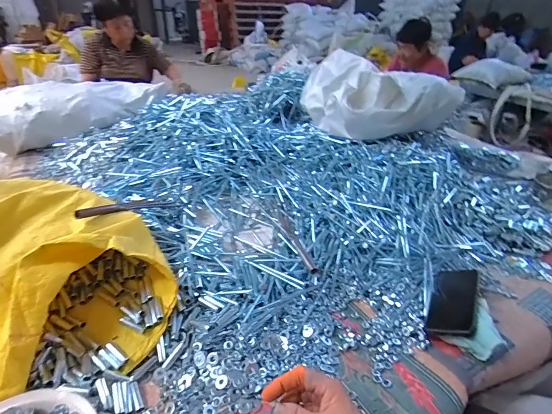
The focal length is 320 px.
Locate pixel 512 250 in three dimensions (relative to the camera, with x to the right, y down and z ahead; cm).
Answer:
(56.2, 10.4, 77.2)

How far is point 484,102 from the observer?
232.8 cm

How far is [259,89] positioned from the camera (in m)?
1.45

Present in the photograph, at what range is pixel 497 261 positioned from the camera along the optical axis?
74.0cm

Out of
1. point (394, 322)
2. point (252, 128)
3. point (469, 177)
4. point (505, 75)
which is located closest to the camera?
point (394, 322)

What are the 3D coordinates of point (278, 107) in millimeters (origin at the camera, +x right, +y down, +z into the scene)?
(11, -437, 1421)

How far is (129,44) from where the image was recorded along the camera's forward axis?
68.89 inches

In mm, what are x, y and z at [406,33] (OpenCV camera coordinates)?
(631, -841, 1572)

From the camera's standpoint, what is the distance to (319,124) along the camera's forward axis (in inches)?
43.63

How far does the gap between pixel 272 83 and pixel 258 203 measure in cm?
74.7

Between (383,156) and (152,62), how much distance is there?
4.943 ft

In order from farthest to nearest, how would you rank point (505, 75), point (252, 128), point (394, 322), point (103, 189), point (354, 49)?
point (354, 49) > point (505, 75) > point (252, 128) > point (103, 189) > point (394, 322)

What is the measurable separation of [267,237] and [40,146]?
0.88m

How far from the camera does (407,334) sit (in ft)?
1.81

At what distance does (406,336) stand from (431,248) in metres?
0.23

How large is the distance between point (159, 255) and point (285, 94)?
1.04m

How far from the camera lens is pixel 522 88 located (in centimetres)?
200.5

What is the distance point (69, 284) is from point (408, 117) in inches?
38.47

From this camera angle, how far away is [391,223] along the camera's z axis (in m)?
0.75

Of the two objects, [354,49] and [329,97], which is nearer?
[329,97]

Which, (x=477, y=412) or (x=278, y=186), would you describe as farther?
(x=278, y=186)

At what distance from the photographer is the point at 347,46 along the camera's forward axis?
7.872 ft

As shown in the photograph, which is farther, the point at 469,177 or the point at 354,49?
the point at 354,49
